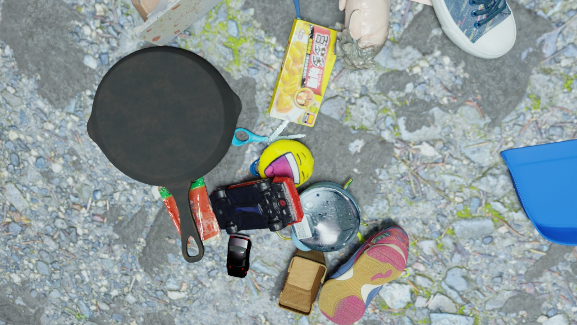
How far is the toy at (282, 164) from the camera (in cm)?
68.7
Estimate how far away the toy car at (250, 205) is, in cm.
69.0
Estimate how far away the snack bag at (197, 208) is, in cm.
74.8
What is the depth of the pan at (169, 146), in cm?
65.8
